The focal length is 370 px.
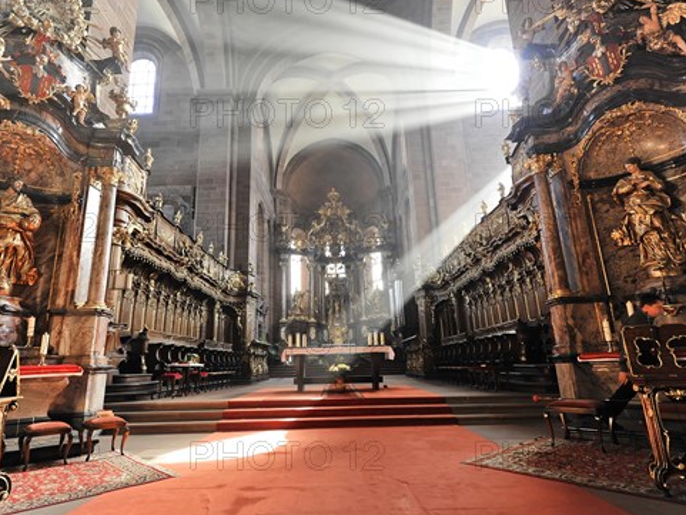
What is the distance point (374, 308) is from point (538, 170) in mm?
15432

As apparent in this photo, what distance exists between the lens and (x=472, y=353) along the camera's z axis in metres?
10.3

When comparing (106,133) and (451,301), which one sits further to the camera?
(451,301)

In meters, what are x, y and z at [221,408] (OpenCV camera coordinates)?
(-2.10, 2.61, 6.31)

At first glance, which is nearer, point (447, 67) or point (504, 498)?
point (504, 498)

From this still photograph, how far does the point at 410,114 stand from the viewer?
18078 millimetres

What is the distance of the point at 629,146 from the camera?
6.14 metres

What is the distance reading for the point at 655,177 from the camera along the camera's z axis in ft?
18.9

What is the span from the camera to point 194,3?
15696mm

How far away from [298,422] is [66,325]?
3954 mm

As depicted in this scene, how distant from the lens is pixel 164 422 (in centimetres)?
580

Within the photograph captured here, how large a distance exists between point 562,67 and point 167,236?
9.34m

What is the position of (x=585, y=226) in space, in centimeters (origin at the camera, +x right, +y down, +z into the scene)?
(386, -49, 612)

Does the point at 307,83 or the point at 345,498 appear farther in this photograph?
the point at 307,83

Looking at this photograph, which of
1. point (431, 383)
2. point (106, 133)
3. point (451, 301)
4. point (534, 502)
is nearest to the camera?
point (534, 502)

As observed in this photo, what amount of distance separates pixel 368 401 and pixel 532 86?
7.02 metres

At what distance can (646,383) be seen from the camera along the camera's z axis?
10.3 feet

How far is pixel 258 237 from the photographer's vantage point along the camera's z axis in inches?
740

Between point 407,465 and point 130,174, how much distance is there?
6.92 m

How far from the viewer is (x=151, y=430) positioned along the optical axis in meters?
5.65

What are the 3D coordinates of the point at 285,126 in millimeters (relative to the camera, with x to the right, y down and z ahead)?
(-3640, -8274, 23707)

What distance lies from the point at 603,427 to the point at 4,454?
23.5 feet

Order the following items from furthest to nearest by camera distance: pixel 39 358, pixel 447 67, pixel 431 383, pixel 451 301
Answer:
pixel 447 67
pixel 451 301
pixel 431 383
pixel 39 358
